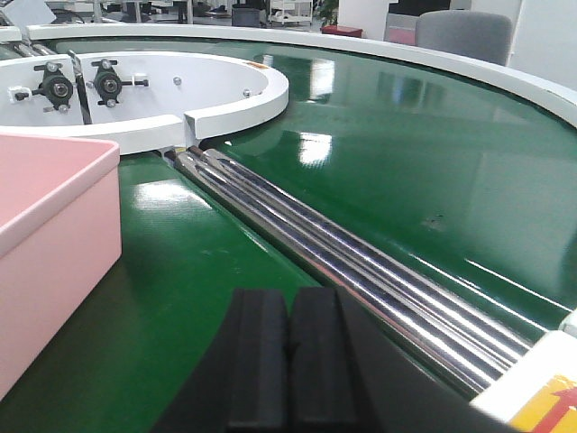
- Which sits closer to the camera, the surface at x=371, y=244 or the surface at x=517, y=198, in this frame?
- the surface at x=371, y=244
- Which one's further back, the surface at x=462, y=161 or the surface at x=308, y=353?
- the surface at x=462, y=161
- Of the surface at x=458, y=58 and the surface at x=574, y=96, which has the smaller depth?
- the surface at x=574, y=96
